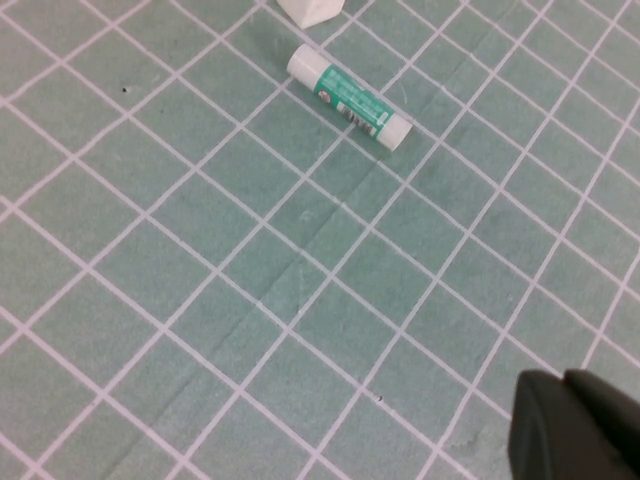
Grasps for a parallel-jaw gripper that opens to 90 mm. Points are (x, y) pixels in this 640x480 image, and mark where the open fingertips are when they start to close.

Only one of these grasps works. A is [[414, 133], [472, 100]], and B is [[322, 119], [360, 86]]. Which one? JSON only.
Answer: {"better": "B", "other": "misses"}

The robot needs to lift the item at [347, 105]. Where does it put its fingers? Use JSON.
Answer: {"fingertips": [[335, 141], [390, 100]]}

